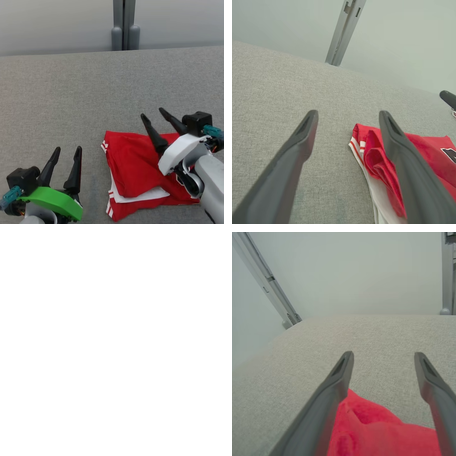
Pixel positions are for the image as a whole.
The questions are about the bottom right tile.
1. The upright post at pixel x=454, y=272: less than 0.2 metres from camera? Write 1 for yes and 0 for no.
0
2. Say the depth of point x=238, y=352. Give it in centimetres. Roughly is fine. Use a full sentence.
Point x=238, y=352 has a depth from the camera of 93 centimetres.
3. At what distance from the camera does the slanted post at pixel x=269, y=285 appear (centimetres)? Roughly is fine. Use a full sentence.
In this image, the depth of the slanted post at pixel x=269, y=285 is roughly 98 centimetres.
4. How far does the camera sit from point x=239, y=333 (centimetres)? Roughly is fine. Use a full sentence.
The estimated depth of point x=239, y=333 from the camera is 93 centimetres.
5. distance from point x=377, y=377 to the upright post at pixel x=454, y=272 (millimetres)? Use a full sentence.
The distance of point x=377, y=377 from the upright post at pixel x=454, y=272 is about 494 millimetres.
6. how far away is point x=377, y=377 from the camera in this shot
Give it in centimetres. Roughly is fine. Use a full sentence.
Point x=377, y=377 appears at a camera distance of 23 centimetres.
